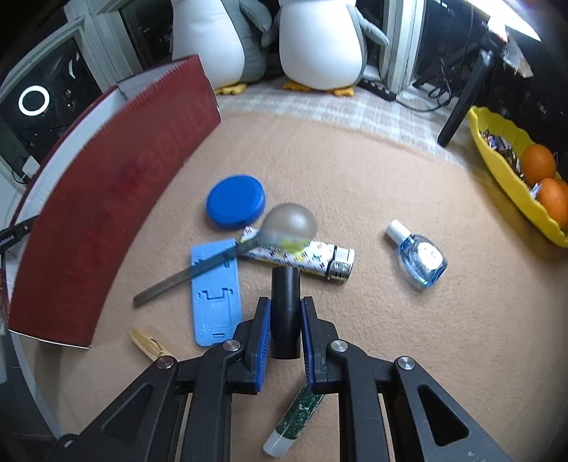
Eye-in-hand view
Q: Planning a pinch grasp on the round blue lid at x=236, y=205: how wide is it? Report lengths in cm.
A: Maybe 5.1 centimetres.
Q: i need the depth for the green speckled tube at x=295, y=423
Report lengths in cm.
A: 10.0 centimetres or so.
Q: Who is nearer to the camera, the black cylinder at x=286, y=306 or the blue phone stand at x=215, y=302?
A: That's the black cylinder.
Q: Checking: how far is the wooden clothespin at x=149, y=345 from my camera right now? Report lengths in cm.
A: Approximately 12.7 centimetres.
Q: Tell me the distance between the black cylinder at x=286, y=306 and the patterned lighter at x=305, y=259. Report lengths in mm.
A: Around 42 millimetres.
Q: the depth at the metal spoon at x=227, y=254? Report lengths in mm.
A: That's 153 millimetres.
